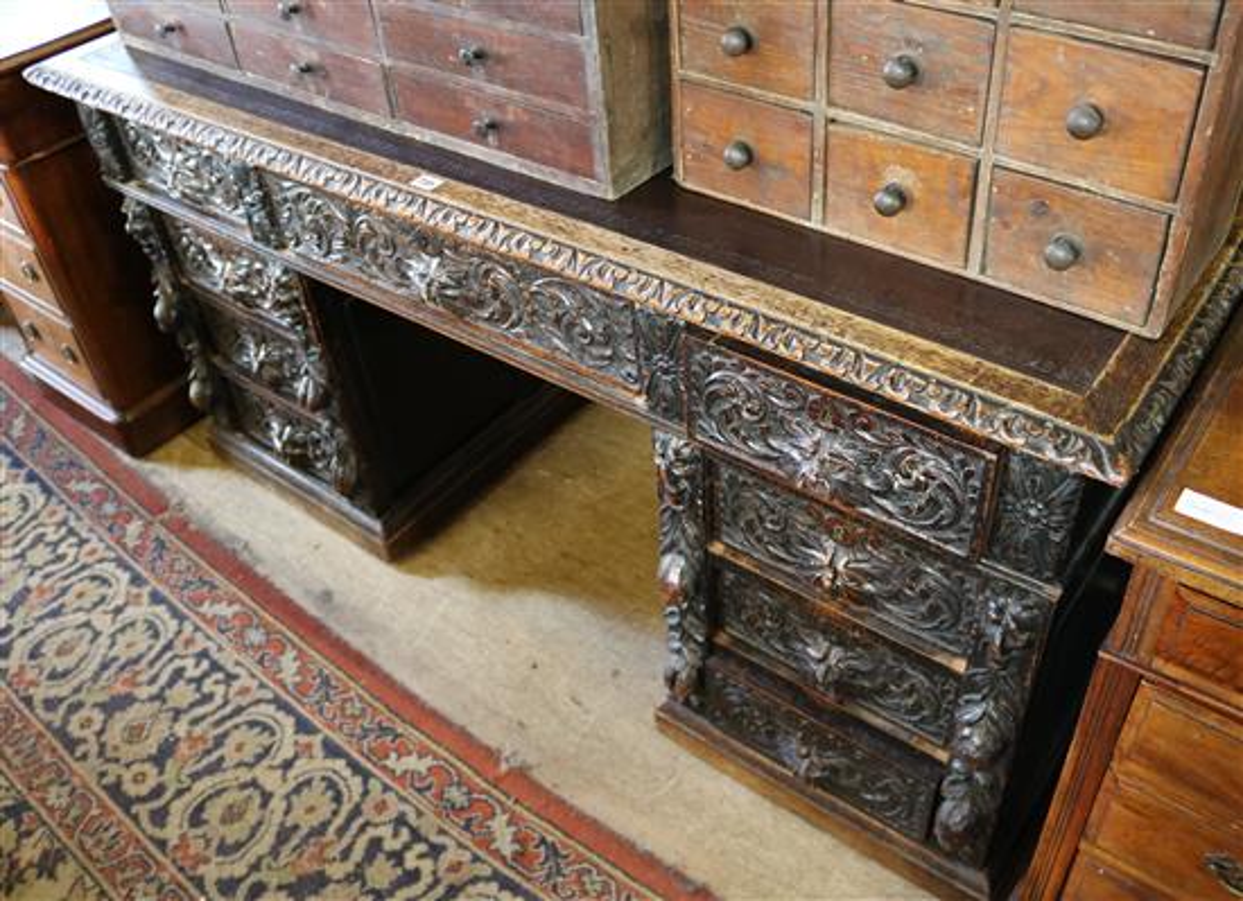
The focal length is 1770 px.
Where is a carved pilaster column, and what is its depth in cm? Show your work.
Position in the image: (683, 561)
Edges: (676, 436), (688, 703)
Span in pixels = √((688 - 676)² + (703 - 436)²) = 267 px
Physical span ≈ 37.0 cm
Distance from the camera = focal length · physical span / span in pixels = 1770 · 37.0 / 267 = 245.3 cm
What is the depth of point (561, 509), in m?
3.219
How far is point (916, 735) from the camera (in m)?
2.398
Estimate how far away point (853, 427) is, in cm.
210.2
